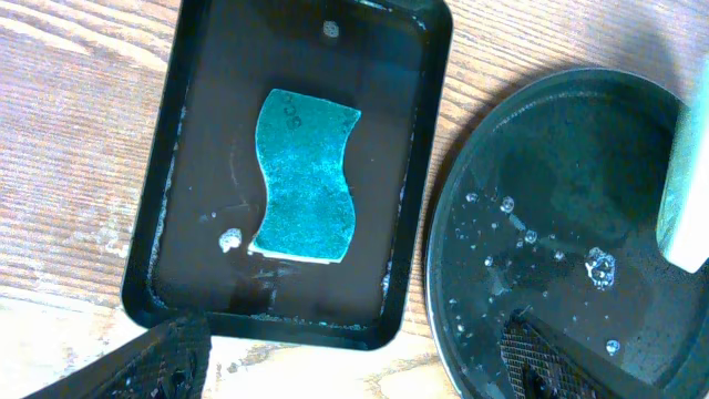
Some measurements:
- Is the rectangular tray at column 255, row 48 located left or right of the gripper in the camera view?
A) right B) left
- B
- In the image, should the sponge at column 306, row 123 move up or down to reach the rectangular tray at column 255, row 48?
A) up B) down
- A
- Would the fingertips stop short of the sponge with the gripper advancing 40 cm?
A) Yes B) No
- B
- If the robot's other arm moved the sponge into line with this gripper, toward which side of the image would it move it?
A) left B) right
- B
